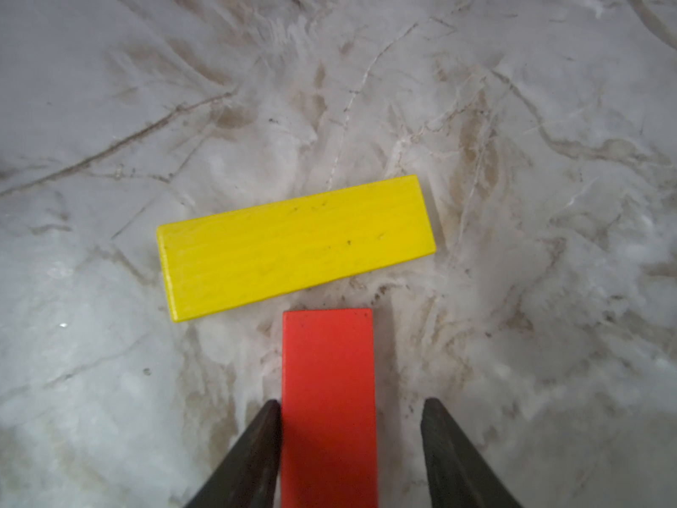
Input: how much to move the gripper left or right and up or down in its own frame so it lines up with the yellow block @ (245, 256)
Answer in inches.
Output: 1.4 inches left, 1.8 inches up
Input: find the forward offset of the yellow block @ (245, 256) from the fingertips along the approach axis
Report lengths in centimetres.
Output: around 1.7 centimetres
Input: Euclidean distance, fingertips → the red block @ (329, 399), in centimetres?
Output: around 1.5 centimetres
